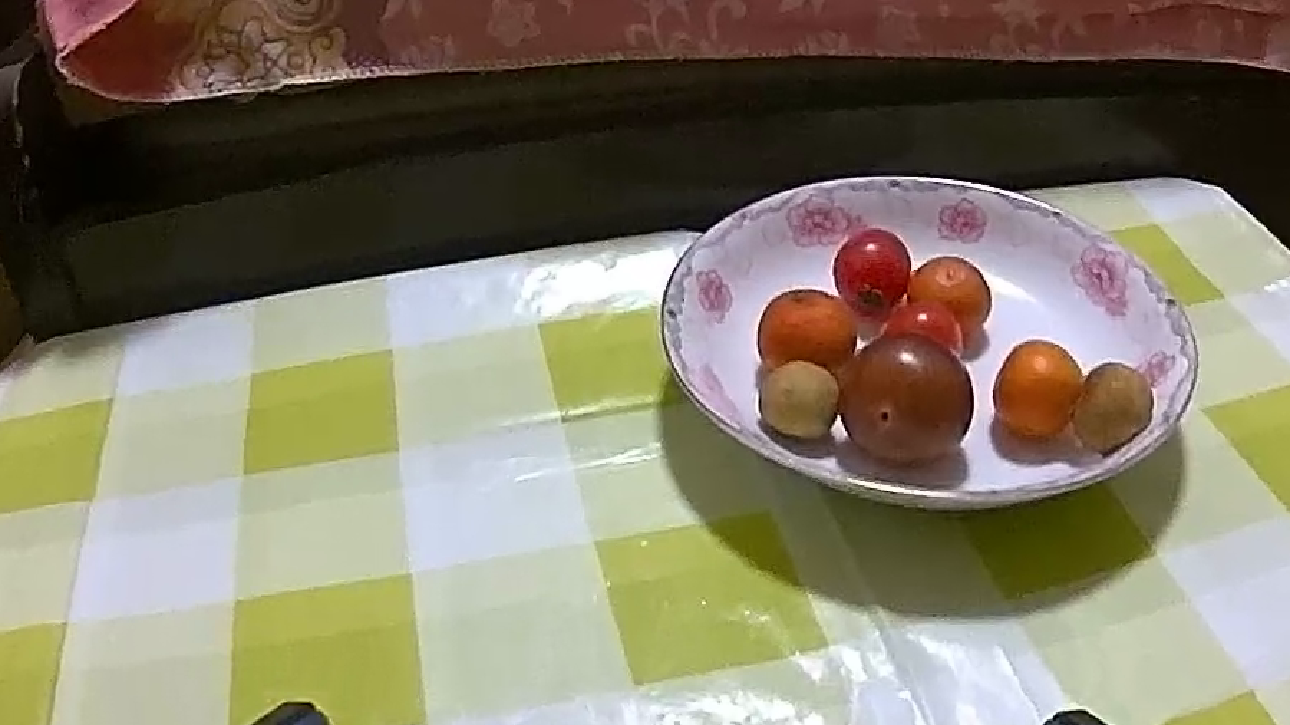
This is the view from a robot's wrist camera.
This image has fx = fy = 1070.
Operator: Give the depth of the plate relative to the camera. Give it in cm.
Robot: 39.0 cm
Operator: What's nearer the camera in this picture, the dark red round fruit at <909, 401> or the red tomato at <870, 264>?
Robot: The dark red round fruit
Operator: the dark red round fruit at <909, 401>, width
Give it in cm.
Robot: 4.2 cm
